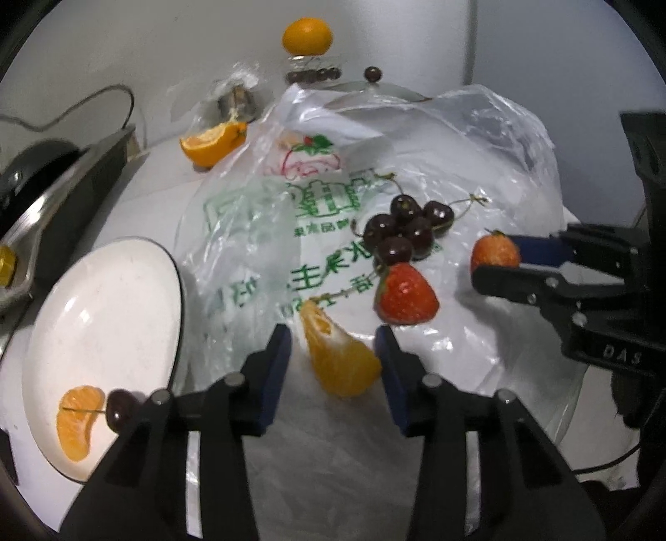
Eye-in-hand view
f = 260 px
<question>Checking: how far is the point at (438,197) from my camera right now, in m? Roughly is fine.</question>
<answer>Roughly 0.21 metres</answer>
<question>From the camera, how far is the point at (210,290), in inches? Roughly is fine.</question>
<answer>Roughly 6 inches</answer>
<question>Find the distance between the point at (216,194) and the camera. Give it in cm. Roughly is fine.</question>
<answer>Roughly 17 centimetres</answer>
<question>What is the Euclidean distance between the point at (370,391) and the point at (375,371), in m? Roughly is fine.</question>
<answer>Roughly 0.03 metres</answer>
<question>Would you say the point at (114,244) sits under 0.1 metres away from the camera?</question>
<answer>No</answer>
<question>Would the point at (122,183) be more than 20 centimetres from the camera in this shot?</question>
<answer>Yes</answer>
